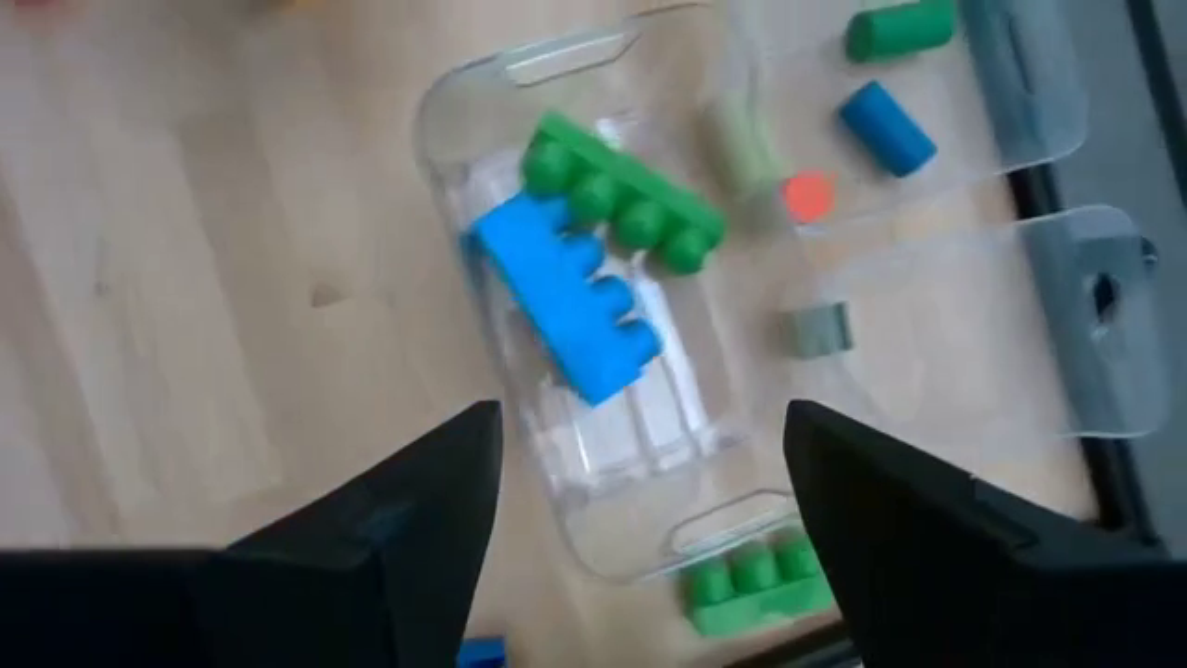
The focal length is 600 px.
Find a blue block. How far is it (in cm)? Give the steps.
Position in the image: (575, 307)
Edges: (510, 198), (631, 383)
Size in pixels = sqrt((631 - 510)**2 + (383 - 198)**2) = 221 px
Physical size ~ 12.8 cm
Depth = focal length * physical size / size in pixels = 600 * 12.8 / 221 = 34.8 cm
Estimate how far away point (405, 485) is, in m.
0.071
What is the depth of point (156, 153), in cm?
35.0
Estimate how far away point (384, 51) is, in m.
0.368
